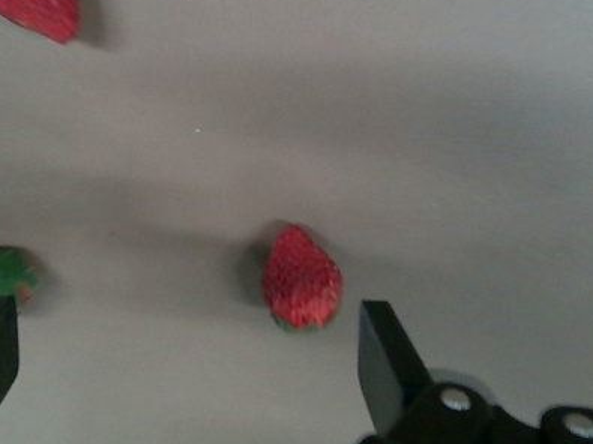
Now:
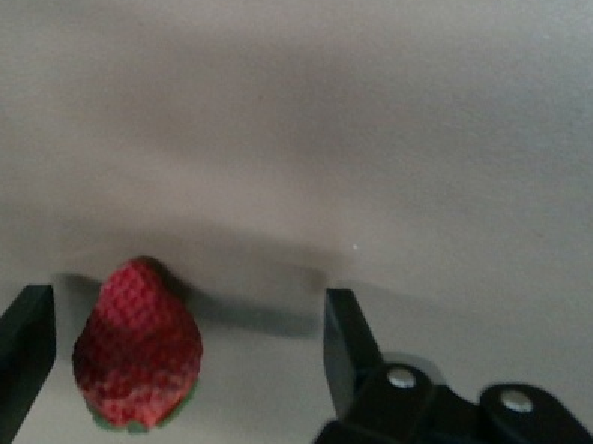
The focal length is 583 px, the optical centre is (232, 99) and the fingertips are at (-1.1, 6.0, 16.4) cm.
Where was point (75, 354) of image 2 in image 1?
[265, 287]
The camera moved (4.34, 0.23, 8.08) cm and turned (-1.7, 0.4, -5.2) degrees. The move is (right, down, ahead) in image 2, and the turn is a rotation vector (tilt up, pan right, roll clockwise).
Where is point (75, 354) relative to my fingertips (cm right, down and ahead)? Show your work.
Same point in image 1: (265, 287)
Lens distortion: small
Without the rotation = (265, 287) rotated by (1.7, -0.4, 5.2) degrees = (244, 270)
Disparity in x = 244 - 75 = 169 px
Pixels from centre = 244 - 232 = 12 px
Depth = (focal length * move right - pixels from centre * move ahead) / disparity = (583 * 4.34 - 12 * 8.08) / 169 = (2530.22 - 96.96) / 169 = 2433.26 / 169 = 14.4 cm
Right of the camera = (x - centre x) * depth / focal length = (75 - 232) * 14.4 / 583 = -3.9 cm
Down from the camera = (y - centre y) * depth / focal length = (354 - 99) * 14.4 / 583 = 6.3 cm
From the fingertips = (right, down, depth) - fingertips = (-3.9, 6.3, 14.4) - (-1.1, 6.0, 16.4) = (-2.8, 0.3, -2.0) cm
If I closed now, would that point be between the fingertips? maybe
